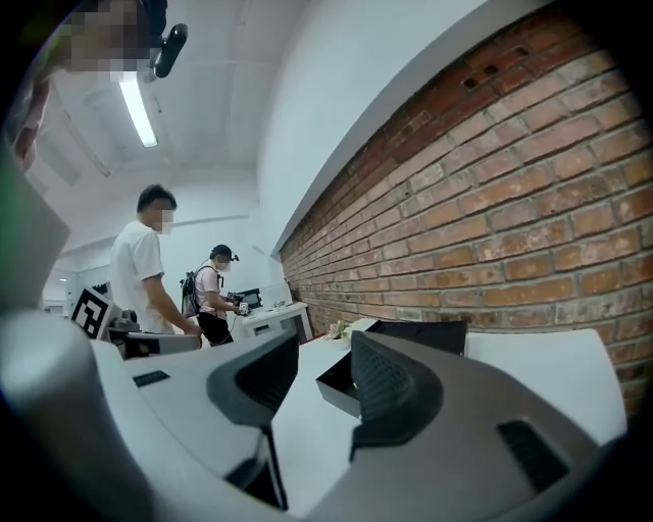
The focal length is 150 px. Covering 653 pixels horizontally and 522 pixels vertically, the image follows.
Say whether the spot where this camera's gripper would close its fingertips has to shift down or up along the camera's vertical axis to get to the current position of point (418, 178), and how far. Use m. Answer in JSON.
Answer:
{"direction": "up", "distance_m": 0.289}

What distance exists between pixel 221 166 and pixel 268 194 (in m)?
1.57

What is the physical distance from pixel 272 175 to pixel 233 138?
131.2cm

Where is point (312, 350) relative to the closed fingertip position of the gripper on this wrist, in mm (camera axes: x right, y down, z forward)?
(-51, 279, 396)

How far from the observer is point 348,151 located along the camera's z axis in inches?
20.24

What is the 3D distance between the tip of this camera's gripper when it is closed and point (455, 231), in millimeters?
424

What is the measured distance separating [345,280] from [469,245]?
0.60m

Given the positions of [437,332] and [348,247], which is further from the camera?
[348,247]

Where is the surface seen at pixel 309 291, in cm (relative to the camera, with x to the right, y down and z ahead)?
(-16.7, 29.0, 131.4)

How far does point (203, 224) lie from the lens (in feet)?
6.11

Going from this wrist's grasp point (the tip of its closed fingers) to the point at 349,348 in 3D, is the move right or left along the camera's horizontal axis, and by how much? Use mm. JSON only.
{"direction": "right", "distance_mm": 74}

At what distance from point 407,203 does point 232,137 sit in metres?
2.57

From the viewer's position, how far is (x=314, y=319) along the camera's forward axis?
132.5 cm

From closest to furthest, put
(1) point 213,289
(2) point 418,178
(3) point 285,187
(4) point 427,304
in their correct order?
(2) point 418,178, (4) point 427,304, (3) point 285,187, (1) point 213,289

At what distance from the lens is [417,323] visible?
348 mm

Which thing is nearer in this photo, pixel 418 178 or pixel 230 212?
pixel 418 178

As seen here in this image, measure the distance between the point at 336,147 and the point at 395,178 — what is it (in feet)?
0.78

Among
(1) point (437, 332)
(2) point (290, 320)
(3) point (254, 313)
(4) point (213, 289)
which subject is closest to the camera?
(1) point (437, 332)

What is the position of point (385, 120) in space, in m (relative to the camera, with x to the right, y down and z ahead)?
(0.182, -0.444, 0.382)

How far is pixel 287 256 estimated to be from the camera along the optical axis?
1836mm

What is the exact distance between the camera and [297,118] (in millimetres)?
713

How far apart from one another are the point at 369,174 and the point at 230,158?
2.67 metres

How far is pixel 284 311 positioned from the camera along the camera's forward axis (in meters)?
1.30

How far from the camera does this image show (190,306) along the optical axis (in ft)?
3.48

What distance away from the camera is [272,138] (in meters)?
1.22

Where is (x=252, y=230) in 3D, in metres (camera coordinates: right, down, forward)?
(-1.166, -0.414, 2.190)
